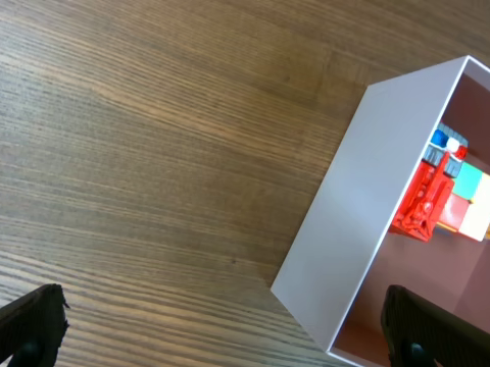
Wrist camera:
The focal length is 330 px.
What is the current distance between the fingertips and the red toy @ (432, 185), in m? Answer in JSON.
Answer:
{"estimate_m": 0.183}
